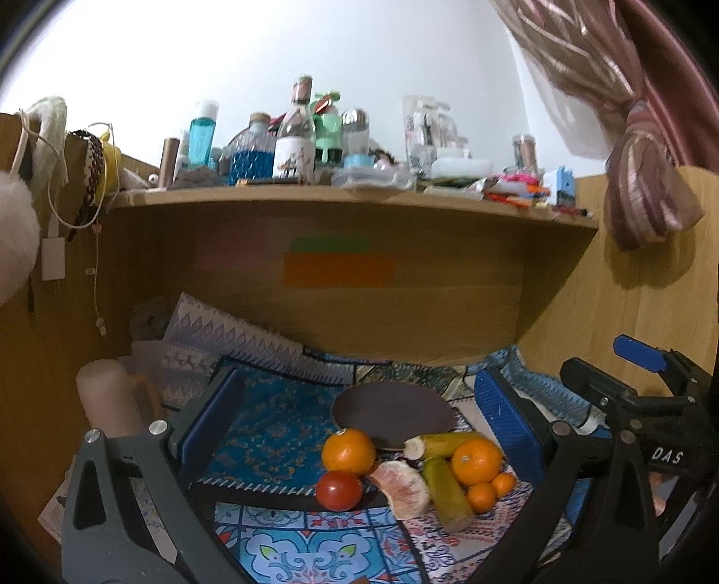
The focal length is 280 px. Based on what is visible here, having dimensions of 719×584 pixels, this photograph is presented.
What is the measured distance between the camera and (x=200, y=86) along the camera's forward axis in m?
0.409

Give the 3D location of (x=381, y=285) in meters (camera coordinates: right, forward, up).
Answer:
(0.041, 0.527, 0.009)

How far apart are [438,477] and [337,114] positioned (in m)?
0.535

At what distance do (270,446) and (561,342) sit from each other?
0.547 meters

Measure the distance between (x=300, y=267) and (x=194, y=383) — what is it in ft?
0.909

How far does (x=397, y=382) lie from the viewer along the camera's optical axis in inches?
20.08

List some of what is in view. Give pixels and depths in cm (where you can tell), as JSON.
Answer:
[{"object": "pale cylinder", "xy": [108, 400]}, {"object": "curtain", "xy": [638, 157]}, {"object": "dark round plate", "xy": [392, 412], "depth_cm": 43.3}, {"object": "red tomato", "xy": [338, 490], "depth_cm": 22.7}, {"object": "wooden shelf", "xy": [351, 198], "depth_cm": 28.0}, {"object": "peeled citrus segment", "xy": [403, 488], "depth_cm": 25.1}]

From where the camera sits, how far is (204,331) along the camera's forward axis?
0.324 metres

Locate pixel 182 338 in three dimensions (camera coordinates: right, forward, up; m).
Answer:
(-0.231, 0.304, -0.064)

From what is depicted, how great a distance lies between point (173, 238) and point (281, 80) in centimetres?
39.5

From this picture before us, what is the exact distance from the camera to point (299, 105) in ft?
0.979

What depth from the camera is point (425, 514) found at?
0.721 ft

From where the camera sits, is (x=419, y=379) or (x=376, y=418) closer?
(x=376, y=418)

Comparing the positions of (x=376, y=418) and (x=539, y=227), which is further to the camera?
(x=539, y=227)

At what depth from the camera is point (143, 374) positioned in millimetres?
279

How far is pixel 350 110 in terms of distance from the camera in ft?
1.189

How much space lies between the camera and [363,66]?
456 mm

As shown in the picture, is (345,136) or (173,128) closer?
(345,136)
